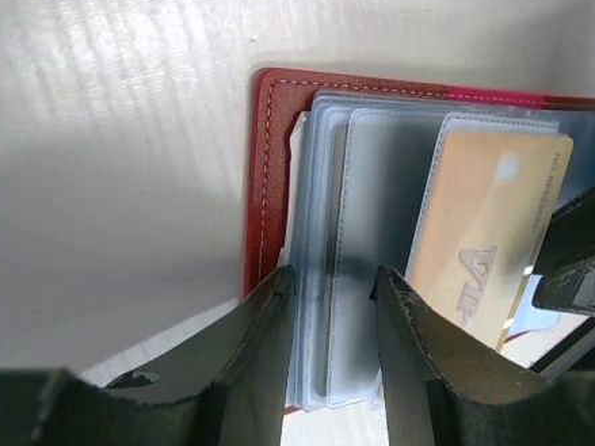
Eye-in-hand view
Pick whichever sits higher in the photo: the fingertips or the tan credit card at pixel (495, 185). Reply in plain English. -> The tan credit card at pixel (495, 185) is higher in the photo.
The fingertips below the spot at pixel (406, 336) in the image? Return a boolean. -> False.
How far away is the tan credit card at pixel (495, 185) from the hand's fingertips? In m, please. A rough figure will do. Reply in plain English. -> It measures 0.05 m.
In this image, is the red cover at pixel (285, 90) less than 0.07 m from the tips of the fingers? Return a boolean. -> true
